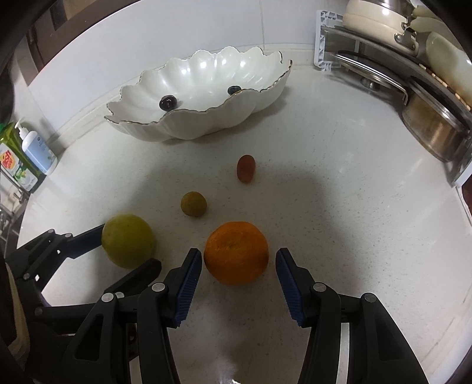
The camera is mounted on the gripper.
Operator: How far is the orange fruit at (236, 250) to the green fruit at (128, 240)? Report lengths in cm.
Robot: 8.5 cm
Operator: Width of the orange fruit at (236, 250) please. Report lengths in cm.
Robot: 4.0 cm
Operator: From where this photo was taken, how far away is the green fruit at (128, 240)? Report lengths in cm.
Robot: 12.0 cm
